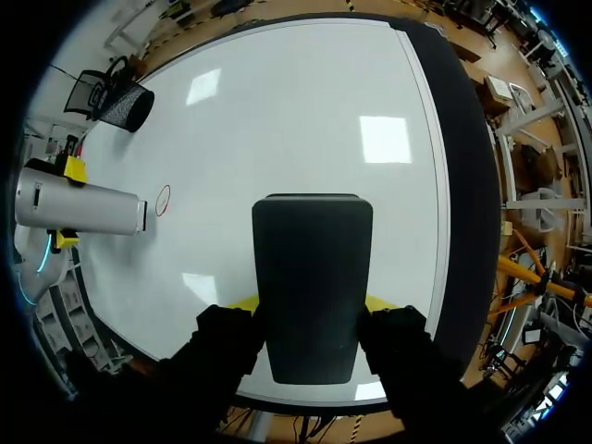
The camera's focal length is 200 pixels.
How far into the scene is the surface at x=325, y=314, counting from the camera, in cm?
Roughly 8.7 centimeters.

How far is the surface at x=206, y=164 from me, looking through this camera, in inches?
Looks like 7.7 inches.

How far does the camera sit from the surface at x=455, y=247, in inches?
Roughly 6.7 inches.

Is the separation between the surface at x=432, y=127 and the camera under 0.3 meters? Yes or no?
Yes

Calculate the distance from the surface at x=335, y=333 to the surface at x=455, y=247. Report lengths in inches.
Around 6.9 inches, point to point.

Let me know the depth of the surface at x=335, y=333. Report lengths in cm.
Its depth is about 8.9 centimeters.

